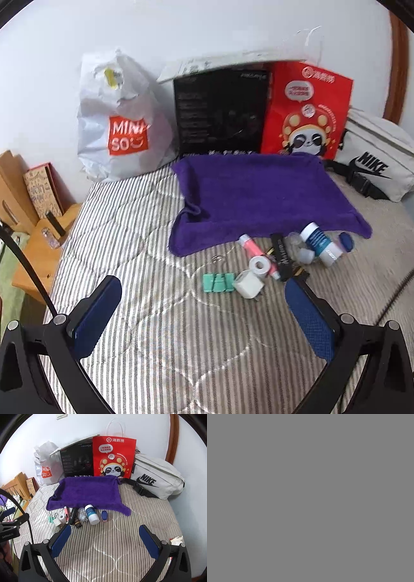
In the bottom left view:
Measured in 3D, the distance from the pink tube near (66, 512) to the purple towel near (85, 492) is 15 centimetres.
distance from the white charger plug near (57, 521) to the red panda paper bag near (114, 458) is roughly 41 centimetres
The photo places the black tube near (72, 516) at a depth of 29 centimetres.
